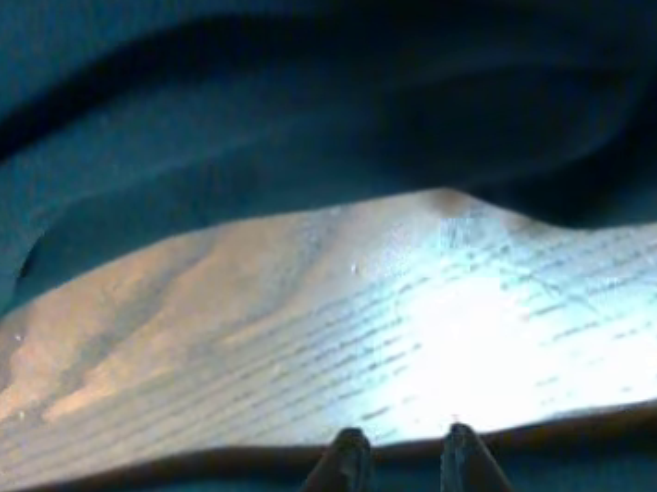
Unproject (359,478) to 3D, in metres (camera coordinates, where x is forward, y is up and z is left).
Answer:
(0.074, -0.029, -0.004)

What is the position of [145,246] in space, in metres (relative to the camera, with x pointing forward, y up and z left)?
(0.155, 0.000, 0.044)

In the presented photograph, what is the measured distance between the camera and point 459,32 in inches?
4.25

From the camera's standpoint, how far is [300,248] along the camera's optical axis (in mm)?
140

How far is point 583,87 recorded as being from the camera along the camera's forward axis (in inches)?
4.13

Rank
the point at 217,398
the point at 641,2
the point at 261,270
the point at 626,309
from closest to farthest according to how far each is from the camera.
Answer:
the point at 641,2 → the point at 626,309 → the point at 261,270 → the point at 217,398

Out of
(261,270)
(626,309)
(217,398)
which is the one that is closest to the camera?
(626,309)

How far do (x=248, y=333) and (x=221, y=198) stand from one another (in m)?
0.036

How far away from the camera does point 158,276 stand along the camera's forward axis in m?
0.159

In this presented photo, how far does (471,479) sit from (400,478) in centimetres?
8.8

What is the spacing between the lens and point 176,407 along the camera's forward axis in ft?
0.577

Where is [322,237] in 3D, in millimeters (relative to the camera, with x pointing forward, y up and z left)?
(136, 2, 1)

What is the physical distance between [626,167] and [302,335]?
8.4cm

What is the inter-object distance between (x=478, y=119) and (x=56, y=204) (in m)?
0.103

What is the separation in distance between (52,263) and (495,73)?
12.3 centimetres

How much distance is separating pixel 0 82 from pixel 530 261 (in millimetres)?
122

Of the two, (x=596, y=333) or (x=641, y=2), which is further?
(x=596, y=333)

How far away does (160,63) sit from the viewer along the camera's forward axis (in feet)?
0.427

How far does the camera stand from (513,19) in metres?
0.104

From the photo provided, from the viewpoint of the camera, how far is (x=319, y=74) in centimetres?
12.1

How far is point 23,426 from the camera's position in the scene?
0.205 metres

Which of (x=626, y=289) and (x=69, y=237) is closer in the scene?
(x=626, y=289)

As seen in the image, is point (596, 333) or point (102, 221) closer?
point (596, 333)
